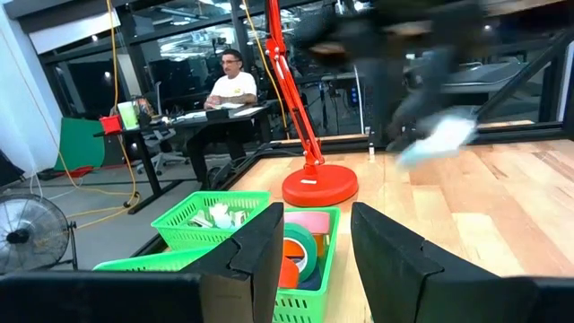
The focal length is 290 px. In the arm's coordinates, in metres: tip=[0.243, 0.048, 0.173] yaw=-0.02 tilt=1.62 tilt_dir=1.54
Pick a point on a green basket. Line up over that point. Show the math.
Green basket: pixel (184, 237)
Where the gripper would land: below the picture
Offset right in the picture ≈ -0.186 m
Offset up in the picture ≈ 0.268 m
Picture right, in the arm's axes = (cos(yaw), sin(yaw)) = (cos(-0.02), sin(-0.02)) = (1.000, -0.020)
Picture up, in the arm's axes = (-sin(yaw), cos(yaw)) = (0.020, 1.000)
Move = offset right * picture right + offset up * picture up = -0.186 * (1.000, -0.020) + 0.268 * (0.020, 1.000) = (-0.181, 0.272) m
New position = tip + move = (0.243, 0.048) + (-0.181, 0.272) = (0.062, 0.320) m
Distance to move = sqrt((-0.181)^2 + 0.272^2) = 0.327 m
Lined up before moving (within 0.02 m)? 0.327 >= 0.02, so no
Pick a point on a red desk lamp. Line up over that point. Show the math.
Red desk lamp: pixel (321, 184)
Where the gripper would land: below the picture
Offset right in the picture ≈ 0.028 m
Offset up in the picture ≈ 0.410 m
Picture right, in the arm's axes = (cos(yaw), sin(yaw)) = (cos(-0.02), sin(-0.02)) = (1.000, -0.020)
Picture up, in the arm's axes = (-sin(yaw), cos(yaw)) = (0.020, 1.000)
Move = offset right * picture right + offset up * picture up = 0.028 * (1.000, -0.020) + 0.410 * (0.020, 1.000) = (0.036, 0.409) m
New position = tip + move = (0.243, 0.048) + (0.036, 0.409) = (0.279, 0.457) m
Distance to move = sqrt(0.036^2 + 0.409^2) = 0.411 m
Lined up before moving (within 0.02 m)? 0.411 >= 0.02, so no
